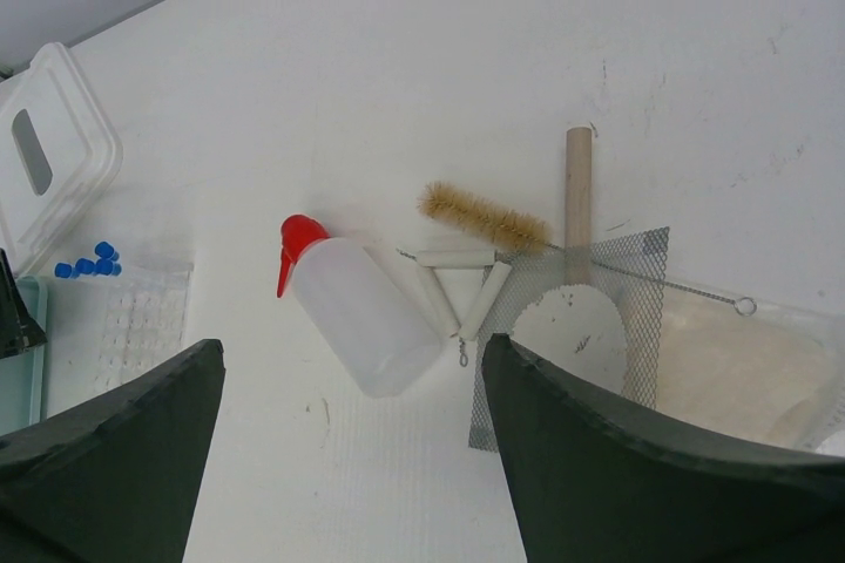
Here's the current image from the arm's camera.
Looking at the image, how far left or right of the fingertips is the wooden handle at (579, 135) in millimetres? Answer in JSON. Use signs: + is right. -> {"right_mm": 131}
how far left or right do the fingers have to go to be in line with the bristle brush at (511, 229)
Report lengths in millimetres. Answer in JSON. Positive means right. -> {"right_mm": 99}
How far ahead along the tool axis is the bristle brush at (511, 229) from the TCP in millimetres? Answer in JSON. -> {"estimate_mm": 152}
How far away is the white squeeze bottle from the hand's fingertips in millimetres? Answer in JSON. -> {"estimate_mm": 161}
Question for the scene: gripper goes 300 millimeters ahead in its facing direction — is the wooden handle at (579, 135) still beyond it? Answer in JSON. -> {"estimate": false}
